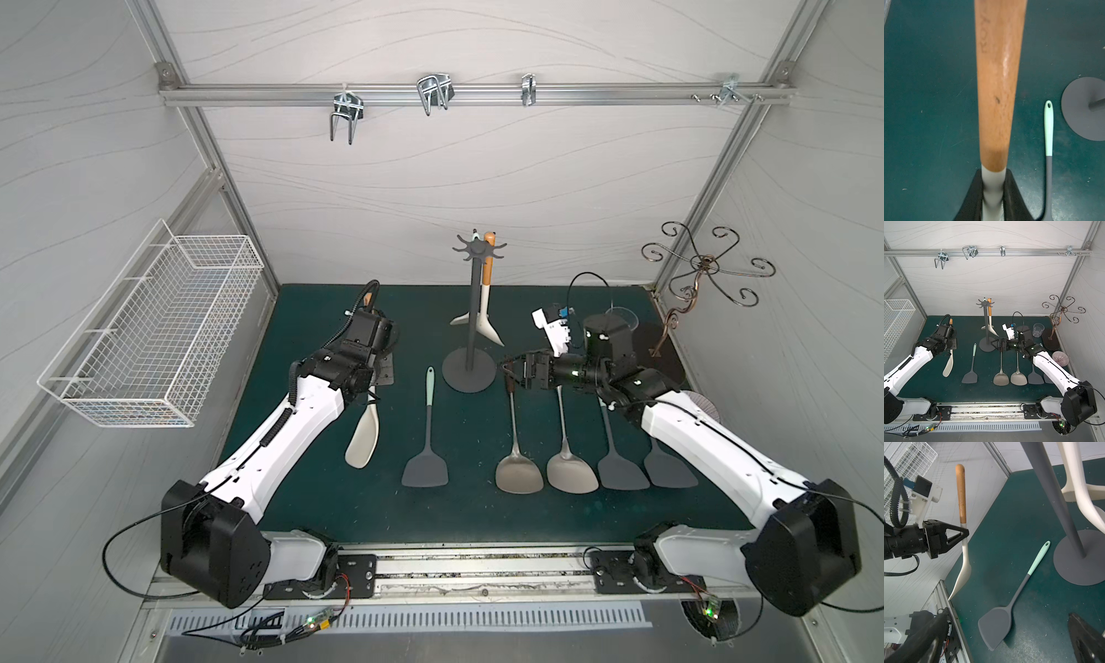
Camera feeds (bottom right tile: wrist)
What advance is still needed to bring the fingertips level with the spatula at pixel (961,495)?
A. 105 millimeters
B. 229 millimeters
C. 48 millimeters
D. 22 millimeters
B. 229 millimeters
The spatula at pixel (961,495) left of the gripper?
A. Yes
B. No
A. Yes
